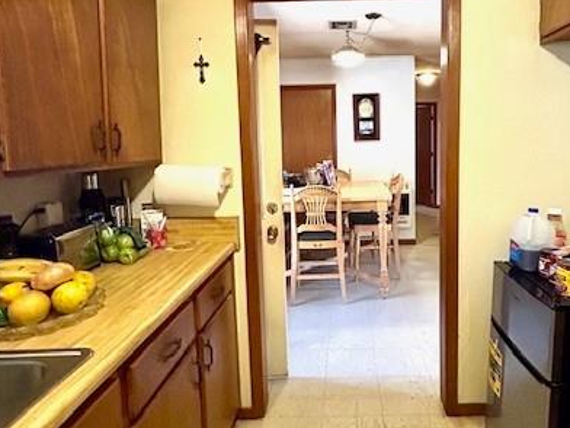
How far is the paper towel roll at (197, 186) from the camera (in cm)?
195.6
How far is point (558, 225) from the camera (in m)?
1.773
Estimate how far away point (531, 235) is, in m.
1.758
